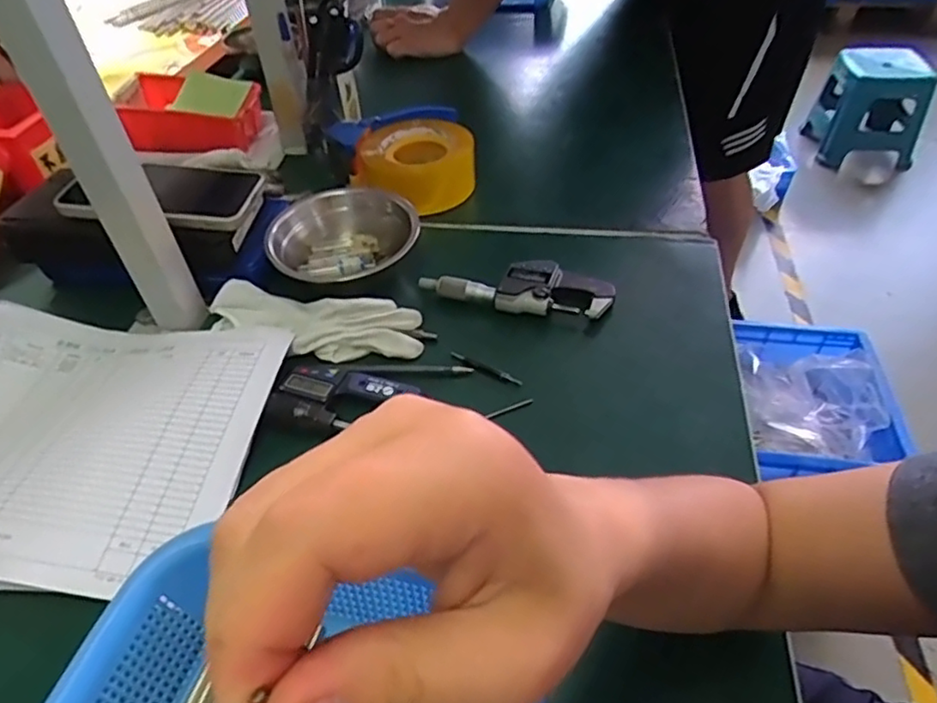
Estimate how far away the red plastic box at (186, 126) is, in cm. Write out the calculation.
Endpoints: (116, 110), (262, 110)
Real size: about 16.8 cm
Apparent size = 262 - 116 = 146 px
Focal length: about 640 px
Depth = focal length * real size / apparent size = 640 * 16.8 / 146 = 73.6 cm
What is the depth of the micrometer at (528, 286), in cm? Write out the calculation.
Endpoints: (419, 279), (616, 294)
Real size: about 17.0 cm
Apparent size = sqrt((616 - 419)^2 + (294 - 279)^2) = 198 px
Depth = focal length * real size / apparent size = 640 * 17.0 / 198 = 54.9 cm
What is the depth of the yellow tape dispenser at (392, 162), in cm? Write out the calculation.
Endpoints: (331, 160), (475, 160)
Real size: about 15.0 cm
Apparent size = 475 - 331 = 144 px
Depth = focal length * real size / apparent size = 640 * 15.0 / 144 = 66.7 cm
